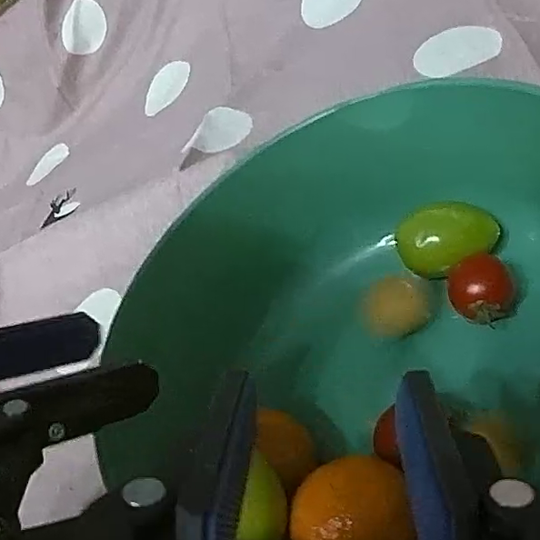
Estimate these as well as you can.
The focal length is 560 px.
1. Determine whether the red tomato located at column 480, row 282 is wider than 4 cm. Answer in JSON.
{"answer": false}
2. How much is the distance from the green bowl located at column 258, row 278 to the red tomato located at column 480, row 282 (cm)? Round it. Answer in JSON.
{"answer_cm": 11}
